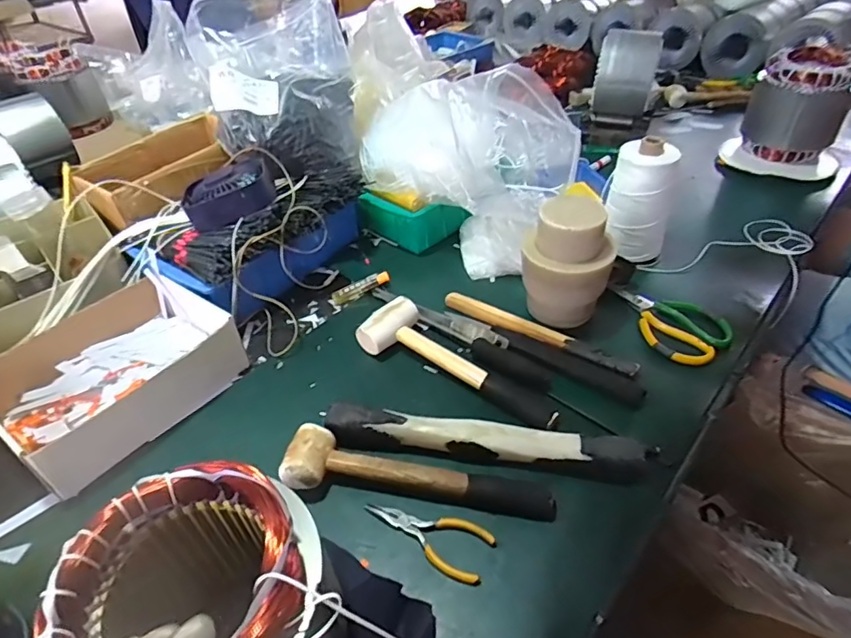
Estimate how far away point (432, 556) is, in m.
0.473
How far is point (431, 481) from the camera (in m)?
0.486
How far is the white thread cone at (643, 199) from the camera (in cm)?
76.3
